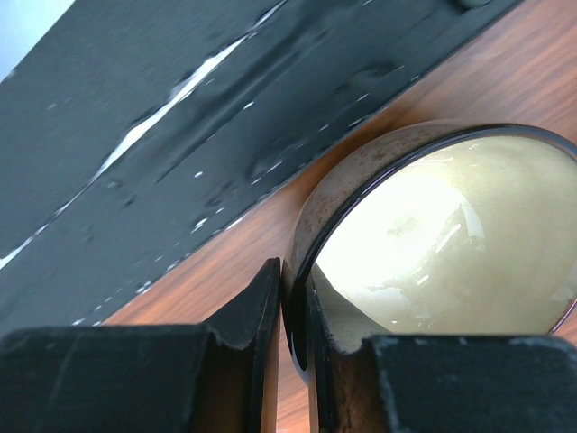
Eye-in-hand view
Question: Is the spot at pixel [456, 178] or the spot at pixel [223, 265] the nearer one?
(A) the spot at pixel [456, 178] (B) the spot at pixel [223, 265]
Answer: A

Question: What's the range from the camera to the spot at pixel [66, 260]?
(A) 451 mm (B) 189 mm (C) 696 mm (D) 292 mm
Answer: B

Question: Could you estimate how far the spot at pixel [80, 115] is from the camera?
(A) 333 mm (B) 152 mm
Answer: B

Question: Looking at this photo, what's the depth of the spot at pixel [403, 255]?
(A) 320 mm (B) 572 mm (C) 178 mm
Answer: C

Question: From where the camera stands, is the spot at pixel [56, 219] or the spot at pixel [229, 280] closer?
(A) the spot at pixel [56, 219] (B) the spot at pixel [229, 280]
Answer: A

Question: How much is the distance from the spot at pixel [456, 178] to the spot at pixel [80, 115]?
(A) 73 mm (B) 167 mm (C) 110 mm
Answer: B

